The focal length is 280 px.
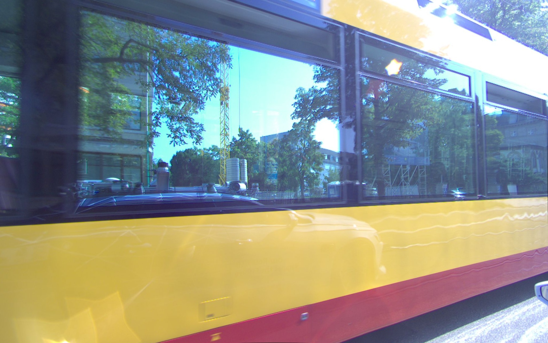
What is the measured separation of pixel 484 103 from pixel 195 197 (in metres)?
5.53

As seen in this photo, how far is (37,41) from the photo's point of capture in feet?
4.22

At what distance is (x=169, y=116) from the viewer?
373 centimetres

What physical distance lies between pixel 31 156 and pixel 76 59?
489 mm

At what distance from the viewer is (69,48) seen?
1.28m

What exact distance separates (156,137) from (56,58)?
265cm

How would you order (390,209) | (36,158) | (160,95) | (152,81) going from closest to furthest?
(36,158) < (390,209) < (152,81) < (160,95)

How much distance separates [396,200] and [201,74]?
5.77 ft

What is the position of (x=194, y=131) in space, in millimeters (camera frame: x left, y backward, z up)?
(446, -1536, 218)

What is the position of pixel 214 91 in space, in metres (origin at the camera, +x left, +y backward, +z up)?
(0.37, -1.68, 0.47)

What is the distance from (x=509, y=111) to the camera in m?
6.02

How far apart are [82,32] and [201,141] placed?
28.9 inches

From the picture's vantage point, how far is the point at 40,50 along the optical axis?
1237 millimetres

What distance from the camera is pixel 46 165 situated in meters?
1.30

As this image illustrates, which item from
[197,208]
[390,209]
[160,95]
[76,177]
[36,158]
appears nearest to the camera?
[36,158]

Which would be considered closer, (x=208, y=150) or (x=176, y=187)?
(x=208, y=150)

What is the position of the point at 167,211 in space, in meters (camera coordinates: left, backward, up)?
(1.49, -3.84, -0.50)

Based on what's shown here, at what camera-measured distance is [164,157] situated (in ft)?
12.6

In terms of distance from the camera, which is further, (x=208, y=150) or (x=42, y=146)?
(x=208, y=150)

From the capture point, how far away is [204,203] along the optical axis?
3.83 m

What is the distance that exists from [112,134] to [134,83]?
8.21 feet

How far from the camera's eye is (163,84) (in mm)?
3587

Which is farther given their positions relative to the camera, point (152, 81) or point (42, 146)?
point (152, 81)
